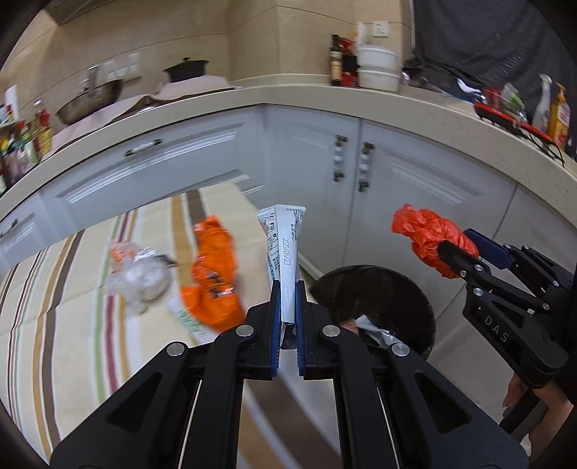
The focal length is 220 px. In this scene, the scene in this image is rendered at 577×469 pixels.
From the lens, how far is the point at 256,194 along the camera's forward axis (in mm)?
856

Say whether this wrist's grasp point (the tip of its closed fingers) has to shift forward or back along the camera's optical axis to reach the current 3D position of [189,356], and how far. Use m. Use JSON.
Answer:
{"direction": "back", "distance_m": 0.066}

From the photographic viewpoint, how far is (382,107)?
0.335 meters

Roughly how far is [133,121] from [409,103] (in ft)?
2.121

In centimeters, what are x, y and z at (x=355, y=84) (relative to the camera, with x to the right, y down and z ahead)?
(27.7, -62.8, 76.1)

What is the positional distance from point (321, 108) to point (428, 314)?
20.05 inches

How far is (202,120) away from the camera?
577 mm

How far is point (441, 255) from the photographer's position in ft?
0.490

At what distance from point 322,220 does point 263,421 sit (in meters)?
0.604

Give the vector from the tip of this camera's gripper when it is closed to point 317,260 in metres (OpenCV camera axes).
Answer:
(0.103, 0.065, 0.690)

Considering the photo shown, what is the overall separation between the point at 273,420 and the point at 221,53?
1.399m

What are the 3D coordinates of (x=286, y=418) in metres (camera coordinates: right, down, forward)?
(-0.002, 0.139, 0.125)

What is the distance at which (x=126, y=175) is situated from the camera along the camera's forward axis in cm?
51.2

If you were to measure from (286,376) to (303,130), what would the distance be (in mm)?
591

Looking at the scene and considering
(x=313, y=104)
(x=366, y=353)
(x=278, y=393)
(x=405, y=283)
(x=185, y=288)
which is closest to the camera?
(x=366, y=353)

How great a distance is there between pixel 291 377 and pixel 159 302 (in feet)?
0.528

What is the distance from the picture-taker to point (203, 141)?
621mm

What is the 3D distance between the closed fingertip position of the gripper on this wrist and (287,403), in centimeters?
9.6

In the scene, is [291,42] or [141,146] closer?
[141,146]

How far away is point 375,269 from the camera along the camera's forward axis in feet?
1.521

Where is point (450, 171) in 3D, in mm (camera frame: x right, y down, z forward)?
(282, -108, 305)

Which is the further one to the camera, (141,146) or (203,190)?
(141,146)

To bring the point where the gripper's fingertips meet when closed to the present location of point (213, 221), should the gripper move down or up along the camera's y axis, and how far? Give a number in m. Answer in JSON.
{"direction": "up", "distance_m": 0.050}

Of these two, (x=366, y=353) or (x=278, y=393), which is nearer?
(x=366, y=353)

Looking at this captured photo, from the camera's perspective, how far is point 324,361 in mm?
67

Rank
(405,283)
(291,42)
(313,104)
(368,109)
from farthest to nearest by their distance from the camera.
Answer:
(291,42)
(313,104)
(405,283)
(368,109)

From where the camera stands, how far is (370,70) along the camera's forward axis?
0.652m
